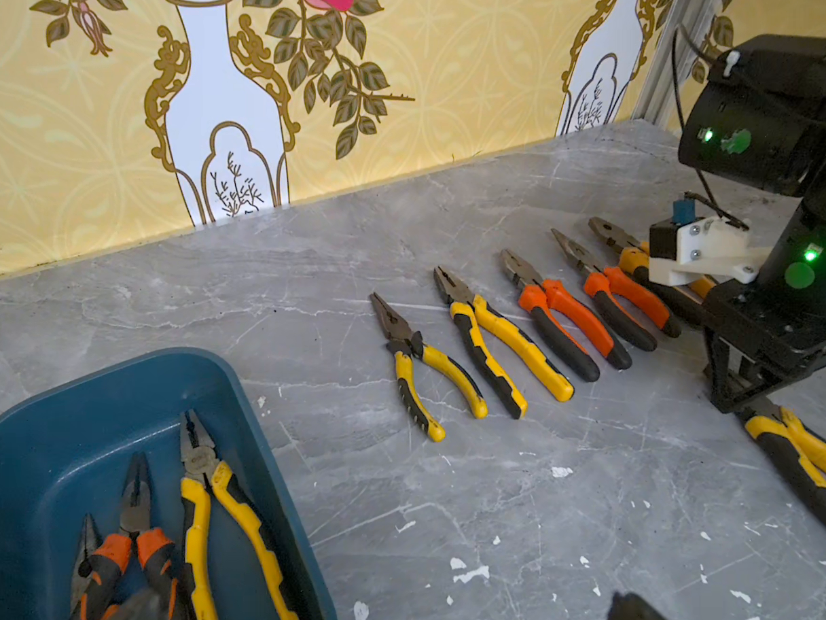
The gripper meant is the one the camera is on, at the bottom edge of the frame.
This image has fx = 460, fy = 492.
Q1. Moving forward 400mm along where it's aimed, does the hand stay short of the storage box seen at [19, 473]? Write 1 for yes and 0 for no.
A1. 0

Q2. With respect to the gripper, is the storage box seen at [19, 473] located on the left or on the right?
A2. Pretty sure it's left.

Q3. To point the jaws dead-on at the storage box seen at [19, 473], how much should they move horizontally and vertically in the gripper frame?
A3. Go 231mm left and 106mm down.

